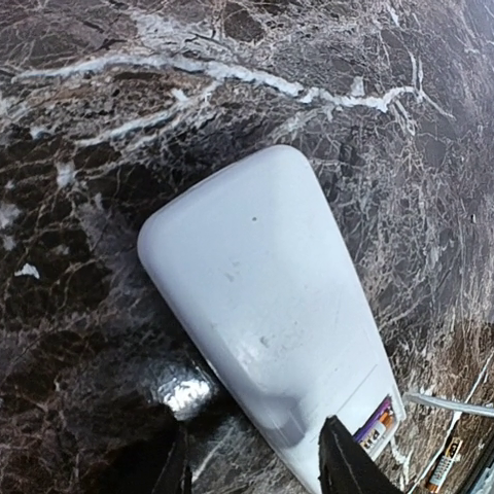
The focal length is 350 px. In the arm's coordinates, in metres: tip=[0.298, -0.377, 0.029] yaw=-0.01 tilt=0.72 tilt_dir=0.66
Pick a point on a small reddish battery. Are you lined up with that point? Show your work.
Small reddish battery: at (449, 458)
Going straight down, the gripper lands at: (255, 435)
Offset right in the picture ≈ 0.170 m
Offset up in the picture ≈ -0.098 m
Picture right, in the arm's axes = (cos(yaw), sin(yaw)) = (cos(-0.01), sin(-0.01)) = (1.000, -0.010)
Picture up, in the arm's axes = (-sin(yaw), cos(yaw)) = (0.010, 1.000)
Move = offset right · picture right + offset up · picture up = 0.170 · (1.000, -0.010) + (-0.098) · (0.010, 1.000) = (0.169, -0.100) m
New position = tip + move = (0.298, -0.377) + (0.169, -0.100) = (0.467, -0.477) m
Length of the move = √(0.169² + (-0.100)²) = 0.196 m
Lined up (within 0.02 m)? 0.196 ≥ 0.02, so no
